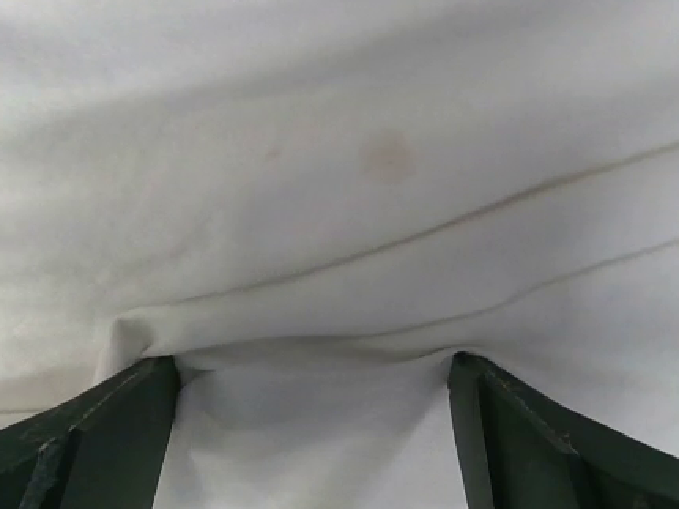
[INFO] larger camera distance the point at <525, 18> or the point at <293, 451>: the point at <293, 451>
[INFO] range to the point at <593, 197>: 139 millimeters
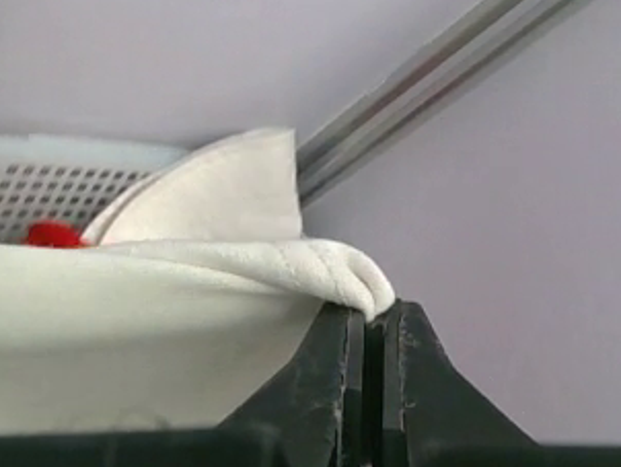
[INFO] larger camera distance the point at <597, 363> or the point at <334, 40>: the point at <334, 40>
[INFO] range to the point at <445, 297>: 548 millimeters
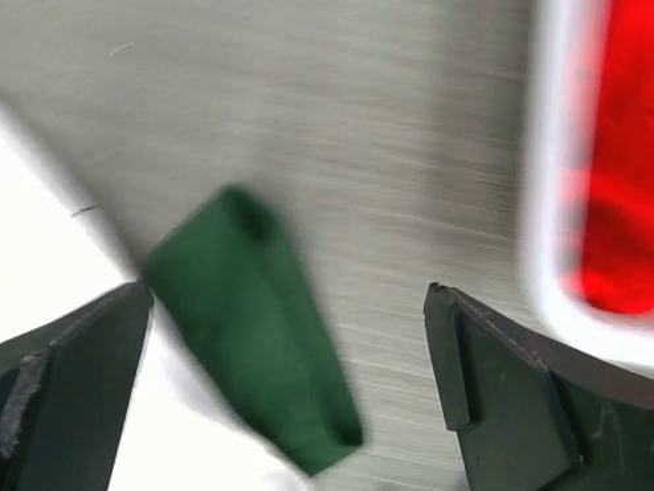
[INFO] larger camera distance the point at <505, 453> or the point at <66, 25>: the point at <66, 25>
[INFO] range to the point at <379, 269>: 312 millimeters
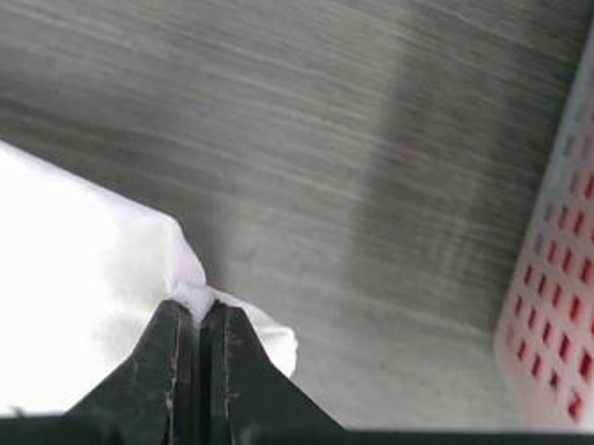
[INFO] larger camera distance the point at <407, 396> or the point at <274, 396>: the point at <407, 396>
[INFO] range to the point at <48, 230>: 187 millimeters
